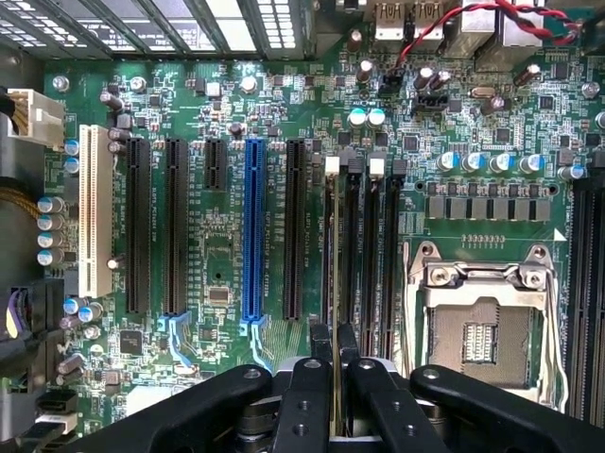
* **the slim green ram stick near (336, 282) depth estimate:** 0.186 metres.
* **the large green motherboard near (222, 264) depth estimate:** 0.195 metres.
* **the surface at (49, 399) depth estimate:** 0.195 metres.
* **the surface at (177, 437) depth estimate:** 0.080 metres.
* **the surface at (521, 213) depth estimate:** 0.181 metres.
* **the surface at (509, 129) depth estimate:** 0.185 metres.
